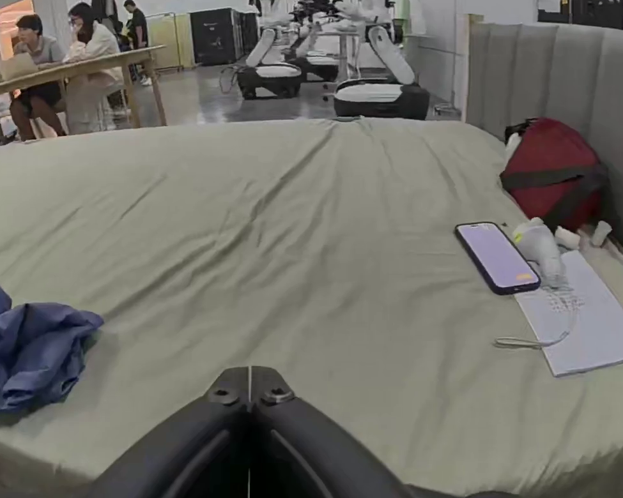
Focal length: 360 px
Question: camera-to-surface at [321, 83] minus camera-to-surface at [531, 103]?
Answer: 3.831m

Question: camera-to-surface at [412, 30] minus camera-to-surface at [72, 364]?
Answer: 2.801m

Question: camera-to-surface at [460, 58] minus camera-to-surface at [80, 351]?
Answer: 2.518m

Question: I want to know how far the surface at [146, 299] is from the camera.
Answer: 0.422m

Question: Roughly how far is the surface at [80, 351] from the surface at [412, 30] in the actual scene?
Answer: 3.818m

